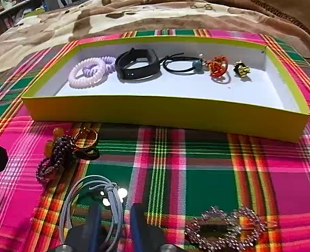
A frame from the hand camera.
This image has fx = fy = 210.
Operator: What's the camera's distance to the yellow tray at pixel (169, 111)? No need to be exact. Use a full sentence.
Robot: Relative to the camera, the yellow tray at pixel (169, 111) sits at a depth of 0.17 m.
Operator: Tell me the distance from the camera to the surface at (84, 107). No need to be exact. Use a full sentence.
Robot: In this image, the depth of the surface at (84, 107) is roughly 0.18 m.
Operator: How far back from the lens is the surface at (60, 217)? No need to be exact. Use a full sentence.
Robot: The camera is separated from the surface at (60, 217) by 0.12 m.
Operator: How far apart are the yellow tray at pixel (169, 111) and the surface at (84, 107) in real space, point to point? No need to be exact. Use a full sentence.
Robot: distance from the yellow tray at pixel (169, 111) to the surface at (84, 107) is roughly 0.08 m
